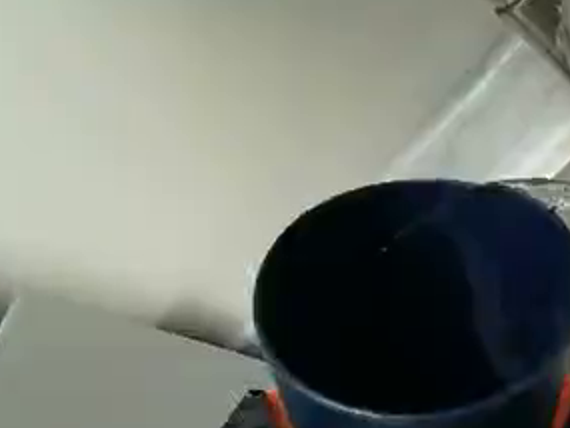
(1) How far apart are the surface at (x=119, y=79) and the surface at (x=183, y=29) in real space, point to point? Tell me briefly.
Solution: The straight-line distance between the surface at (x=119, y=79) and the surface at (x=183, y=29) is 0.07 metres.
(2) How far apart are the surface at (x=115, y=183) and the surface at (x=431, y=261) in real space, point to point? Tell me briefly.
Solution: The straight-line distance between the surface at (x=115, y=183) and the surface at (x=431, y=261) is 0.45 metres.
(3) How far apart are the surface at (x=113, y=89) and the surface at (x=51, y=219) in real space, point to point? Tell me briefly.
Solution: The straight-line distance between the surface at (x=113, y=89) and the surface at (x=51, y=219) is 0.17 metres.
